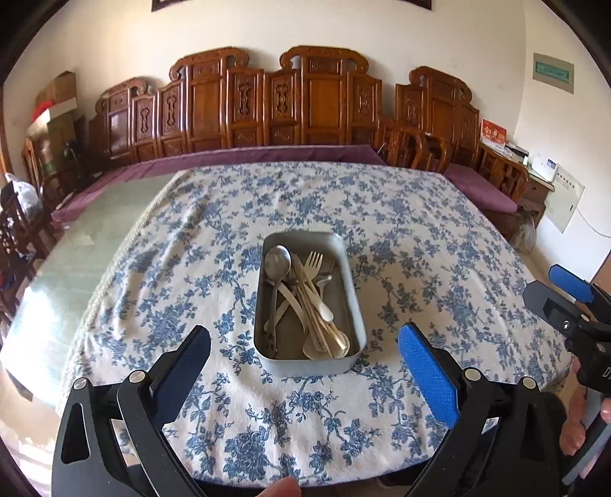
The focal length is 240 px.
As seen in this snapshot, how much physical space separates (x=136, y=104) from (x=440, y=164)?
6.031 feet

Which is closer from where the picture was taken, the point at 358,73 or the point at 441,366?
the point at 441,366

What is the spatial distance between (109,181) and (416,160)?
1.687 m

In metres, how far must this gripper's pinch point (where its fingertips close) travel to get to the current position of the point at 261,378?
0.171

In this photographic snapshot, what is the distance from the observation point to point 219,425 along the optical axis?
8.03 inches

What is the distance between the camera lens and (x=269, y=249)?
359 millimetres

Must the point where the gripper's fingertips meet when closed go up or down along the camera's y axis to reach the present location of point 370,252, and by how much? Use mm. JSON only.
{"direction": "up", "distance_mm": 50}

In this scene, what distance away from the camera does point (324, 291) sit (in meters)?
0.353

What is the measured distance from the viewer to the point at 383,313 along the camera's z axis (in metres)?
0.326

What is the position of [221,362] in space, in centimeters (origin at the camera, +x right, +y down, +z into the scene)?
(-10.5, 12.8, 26.2)

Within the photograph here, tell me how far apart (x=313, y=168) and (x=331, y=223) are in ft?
1.008

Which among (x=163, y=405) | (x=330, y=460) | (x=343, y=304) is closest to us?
(x=163, y=405)

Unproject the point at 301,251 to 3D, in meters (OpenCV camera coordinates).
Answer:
(-0.006, -0.015, 0.389)

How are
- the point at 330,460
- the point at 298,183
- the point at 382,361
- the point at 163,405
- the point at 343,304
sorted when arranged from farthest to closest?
the point at 298,183 > the point at 343,304 > the point at 382,361 > the point at 330,460 > the point at 163,405

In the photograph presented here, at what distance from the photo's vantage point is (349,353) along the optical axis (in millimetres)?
280

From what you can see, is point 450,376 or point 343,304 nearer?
point 450,376

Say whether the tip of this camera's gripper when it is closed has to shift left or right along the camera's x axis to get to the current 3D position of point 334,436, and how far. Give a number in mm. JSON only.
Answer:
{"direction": "right", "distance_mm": 33}

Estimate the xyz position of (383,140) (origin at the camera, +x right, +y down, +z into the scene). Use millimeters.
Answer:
(449, -686, 1175)

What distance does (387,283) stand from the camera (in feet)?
1.210

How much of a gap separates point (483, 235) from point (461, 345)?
0.373 m

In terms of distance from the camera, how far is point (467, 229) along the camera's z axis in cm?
50.2

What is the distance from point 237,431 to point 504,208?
1.414 m

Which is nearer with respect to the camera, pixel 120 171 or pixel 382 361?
pixel 382 361

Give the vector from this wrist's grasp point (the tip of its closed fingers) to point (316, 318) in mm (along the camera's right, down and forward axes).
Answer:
(14, 38, 157)

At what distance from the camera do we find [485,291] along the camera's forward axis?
355mm

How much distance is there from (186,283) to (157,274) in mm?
69

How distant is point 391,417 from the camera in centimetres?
21.7
